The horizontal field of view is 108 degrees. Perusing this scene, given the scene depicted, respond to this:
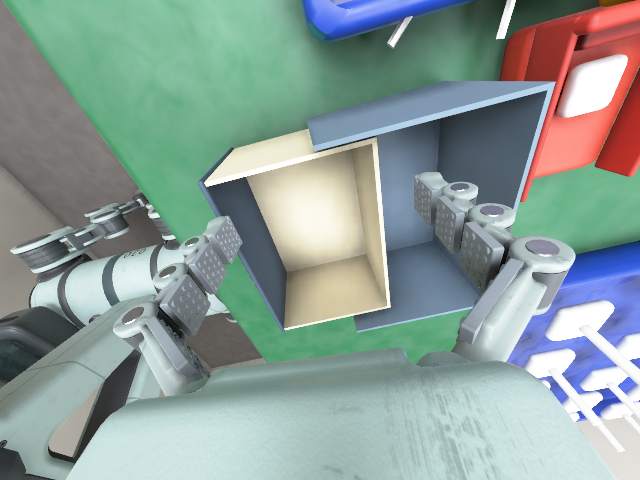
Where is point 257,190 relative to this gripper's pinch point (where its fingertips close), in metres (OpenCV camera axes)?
(-0.067, -0.034, 0.097)

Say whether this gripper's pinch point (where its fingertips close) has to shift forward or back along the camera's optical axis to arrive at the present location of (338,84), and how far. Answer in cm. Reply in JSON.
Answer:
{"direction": "forward", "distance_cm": 5.6}

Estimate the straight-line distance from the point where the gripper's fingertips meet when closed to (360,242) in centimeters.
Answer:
15.8

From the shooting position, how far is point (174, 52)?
18.4 cm

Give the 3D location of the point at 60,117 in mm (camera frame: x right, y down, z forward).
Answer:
(-947, -447, 844)

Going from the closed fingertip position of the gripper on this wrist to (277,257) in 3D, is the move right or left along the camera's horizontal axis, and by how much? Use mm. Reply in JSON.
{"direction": "left", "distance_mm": 53}

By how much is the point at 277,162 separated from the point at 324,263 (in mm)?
186

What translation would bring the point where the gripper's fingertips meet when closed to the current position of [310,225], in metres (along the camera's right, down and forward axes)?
(-0.012, 0.001, 0.127)

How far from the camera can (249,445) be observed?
0.036 meters

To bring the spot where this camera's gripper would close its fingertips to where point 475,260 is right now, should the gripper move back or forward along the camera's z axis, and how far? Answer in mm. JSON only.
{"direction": "back", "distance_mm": 60}

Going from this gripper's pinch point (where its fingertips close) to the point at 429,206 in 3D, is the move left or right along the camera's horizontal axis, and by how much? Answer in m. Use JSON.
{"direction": "right", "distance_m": 0.057}

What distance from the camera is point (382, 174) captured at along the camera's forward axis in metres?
0.252

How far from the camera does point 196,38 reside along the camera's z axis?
180 millimetres

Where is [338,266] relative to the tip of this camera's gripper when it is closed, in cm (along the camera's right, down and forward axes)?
(2.4, 5.3, 15.2)

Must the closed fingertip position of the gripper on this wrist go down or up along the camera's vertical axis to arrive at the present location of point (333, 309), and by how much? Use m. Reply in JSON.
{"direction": "down", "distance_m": 0.093}

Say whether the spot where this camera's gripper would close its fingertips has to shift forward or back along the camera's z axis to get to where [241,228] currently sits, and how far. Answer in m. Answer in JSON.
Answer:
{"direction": "forward", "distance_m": 0.044}

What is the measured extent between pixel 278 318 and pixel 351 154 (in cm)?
18.1

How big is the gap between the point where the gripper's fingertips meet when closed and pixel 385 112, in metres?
0.081

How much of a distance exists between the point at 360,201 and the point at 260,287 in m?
0.135

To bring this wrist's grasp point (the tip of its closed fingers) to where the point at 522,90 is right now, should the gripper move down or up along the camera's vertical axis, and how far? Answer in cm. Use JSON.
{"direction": "up", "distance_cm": 6.0}
